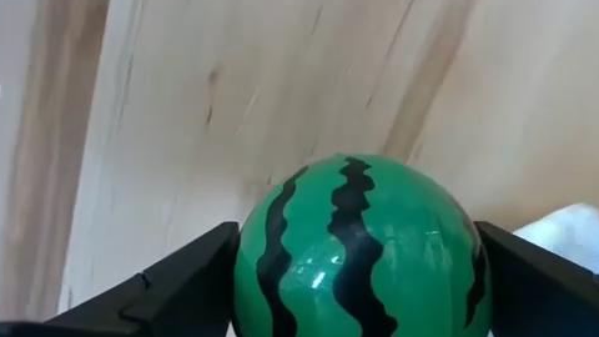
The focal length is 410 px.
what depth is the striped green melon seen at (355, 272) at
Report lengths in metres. 0.071 m
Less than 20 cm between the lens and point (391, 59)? yep
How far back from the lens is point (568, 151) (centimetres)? 13.5 cm
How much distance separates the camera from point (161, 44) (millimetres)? 111 mm
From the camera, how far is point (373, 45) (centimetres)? 11.6 cm
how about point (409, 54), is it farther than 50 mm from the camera yep
